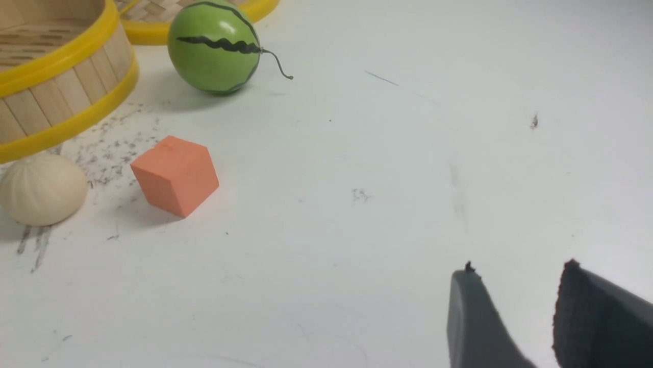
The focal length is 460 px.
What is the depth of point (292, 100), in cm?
40.4
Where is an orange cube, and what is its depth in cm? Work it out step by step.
Pixel: (173, 170)
Endpoints: (146, 198), (209, 152)
Apparent size = sqrt((209 - 146)**2 + (198 - 152)**2) = 78 px
Physical size ~ 5.4 cm
Distance = focal length * physical size / apparent size = 460 * 5.4 / 78 = 31.8 cm
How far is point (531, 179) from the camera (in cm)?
31.0
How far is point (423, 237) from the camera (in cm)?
28.2
